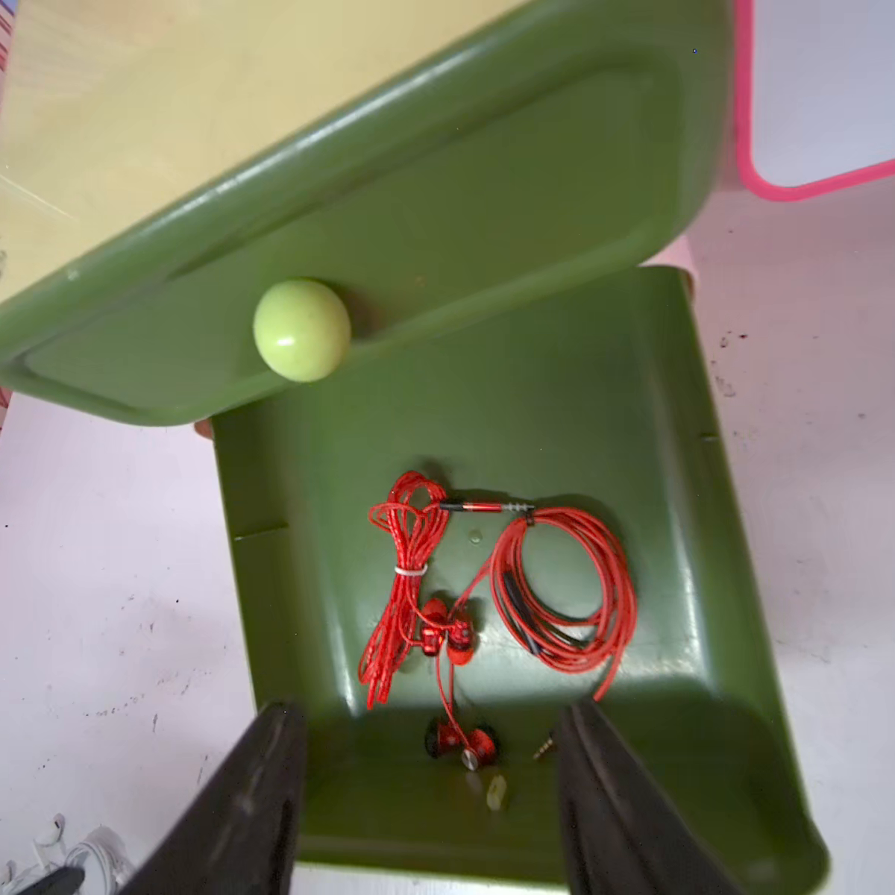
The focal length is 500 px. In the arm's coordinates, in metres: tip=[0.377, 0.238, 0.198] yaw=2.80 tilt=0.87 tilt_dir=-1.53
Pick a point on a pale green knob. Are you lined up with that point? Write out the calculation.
Pale green knob: at (300, 315)
Where the gripper would land if lowered vertically: (565, 677)
Offset right in the image: about -0.032 m
Offset up in the image: about 0.085 m
Image right, in the arm's axes = (cos(yaw), sin(yaw)) = (cos(2.80), sin(2.80)) = (-0.942, 0.335)
Image up, in the arm's axes = (-sin(yaw), cos(yaw)) = (-0.335, -0.942)
Move = offset right * image right + offset up * image up = -0.032 * (-0.942, 0.335) + 0.085 * (-0.335, -0.942) = (0.002, -0.091) m
New position = tip + move = (0.377, 0.238) + (0.002, -0.091) = (0.379, 0.147) m
Distance to move = sqrt(0.002^2 + (-0.091)^2) = 0.091 m
Lined up (within 0.02 m)? 0.091 >= 0.02, so no
